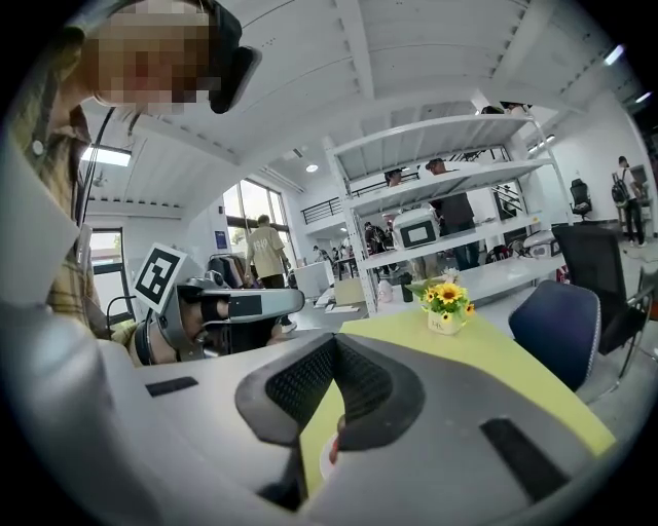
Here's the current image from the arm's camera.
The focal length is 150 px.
**Need depth of the spot at (330,203) from the camera. I need it in metres.**
6.95 metres.

**Less than 1.2 metres from the camera: is that where the spot at (200,222) is? Write 1 for yes and 0 for no.**
0

**I need to know which of the spot at (288,300) and the spot at (368,185) is farther from the camera.**
The spot at (368,185).

**Estimate the distance between the camera and the spot at (367,211). I need it in metres.**
1.32 metres.

**closer one? the spot at (340,294) / the spot at (284,232)**
The spot at (340,294).

**Tell me the distance between the spot at (368,185) and the spot at (284,232). I need it in metres.**
4.28 metres.

